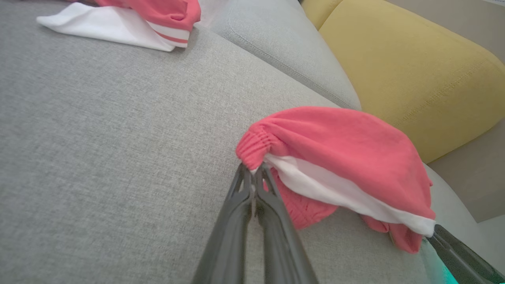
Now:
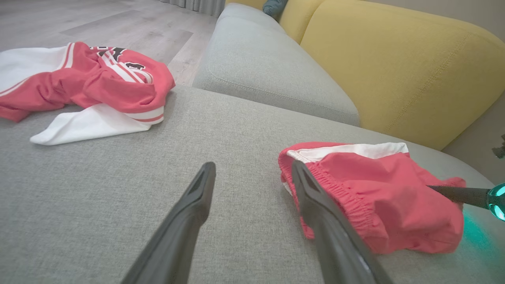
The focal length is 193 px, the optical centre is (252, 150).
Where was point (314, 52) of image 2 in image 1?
[330, 43]
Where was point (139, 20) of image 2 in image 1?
out of view
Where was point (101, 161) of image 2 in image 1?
[117, 64]
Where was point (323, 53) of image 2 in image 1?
[339, 45]
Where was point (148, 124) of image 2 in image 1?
[172, 44]
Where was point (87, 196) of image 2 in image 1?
[99, 94]
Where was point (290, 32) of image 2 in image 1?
[311, 17]
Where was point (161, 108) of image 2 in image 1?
[188, 32]
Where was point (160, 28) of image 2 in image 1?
out of view
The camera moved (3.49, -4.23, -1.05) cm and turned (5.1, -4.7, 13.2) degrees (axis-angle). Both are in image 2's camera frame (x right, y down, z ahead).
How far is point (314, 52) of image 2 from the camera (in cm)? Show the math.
Same point in image 1: (330, 43)
Lens distortion: small
Without the rotation = (330, 43) rotated by (-5.1, 4.7, -13.2) degrees = (320, 45)
Disparity in y = 45 - 52 = -7 px, too small to triangulate
Estimated depth ≈ 118.1 cm
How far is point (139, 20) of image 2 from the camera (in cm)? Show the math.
Same point in image 1: out of view, so can't triangulate
Estimated depth ≈ 184.4 cm
